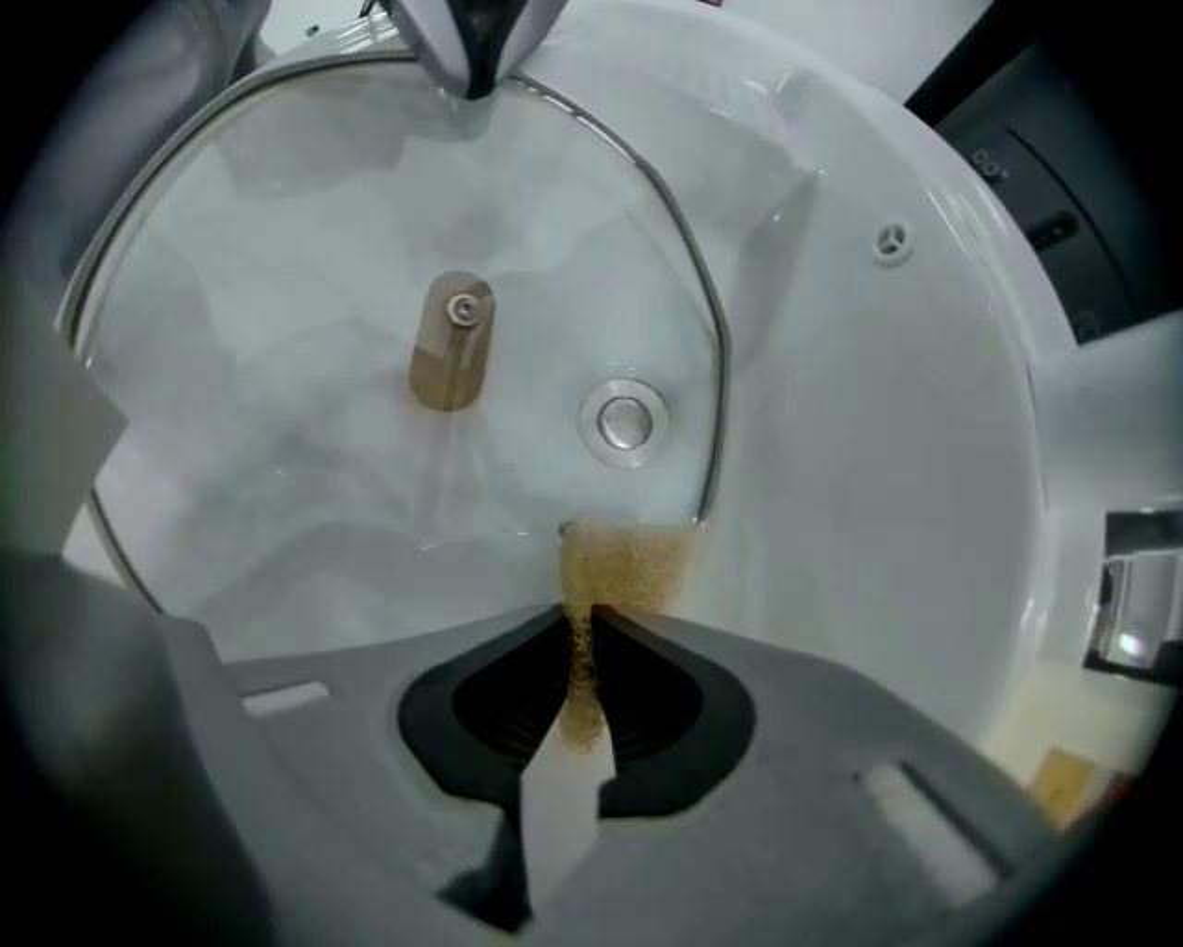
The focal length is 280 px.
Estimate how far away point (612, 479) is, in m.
0.171
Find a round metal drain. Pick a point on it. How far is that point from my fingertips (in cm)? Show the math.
Where the fingertips would meet: at (570, 596), depth ~ 10.7 cm
Round metal drain: at (629, 420), depth ~ 17.7 cm
Forward = object depth - fingertip depth = 17.7 - 10.7 = 7.0 cm
Right of the fingertips ~ 3.4 cm
Down from the fingertips ~ -8.2 cm
Total distance = sqrt(forward**2 + right**2 + down**2) = sqrt(7.0**2 + 3.4**2 + (-8.2)**2) = 11.3 cm
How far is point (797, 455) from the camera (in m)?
0.118
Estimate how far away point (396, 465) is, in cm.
14.8
